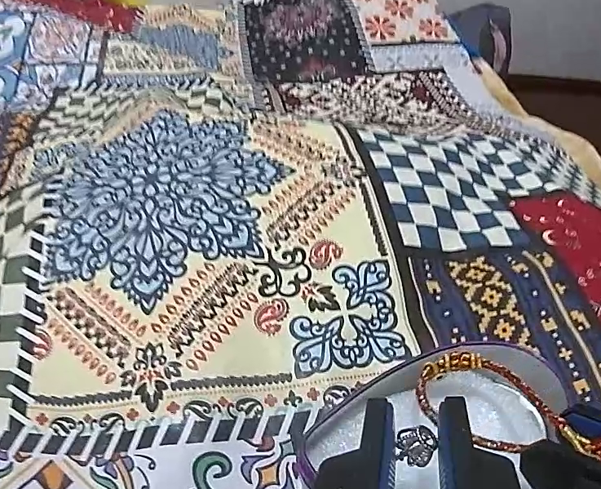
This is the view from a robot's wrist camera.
I need to know if the point at x=19, y=433 is closer than 68 millimeters to the camera. (Y/N) N
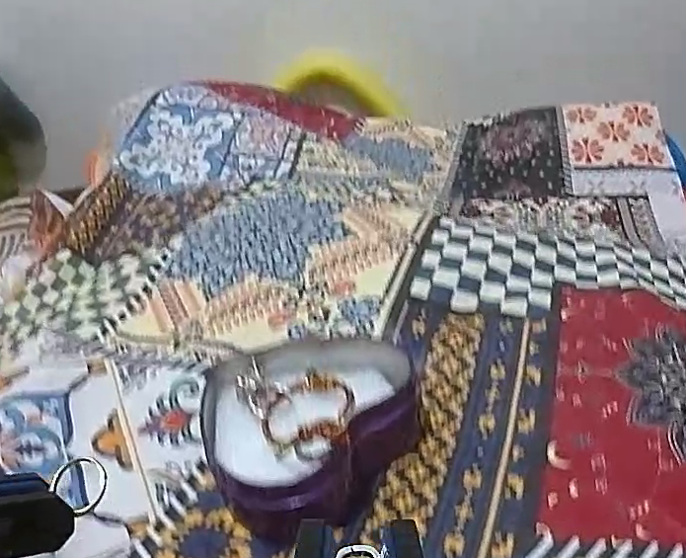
I need to know if the point at x=338, y=431 is closer than 120 millimeters to the camera. (Y/N) N
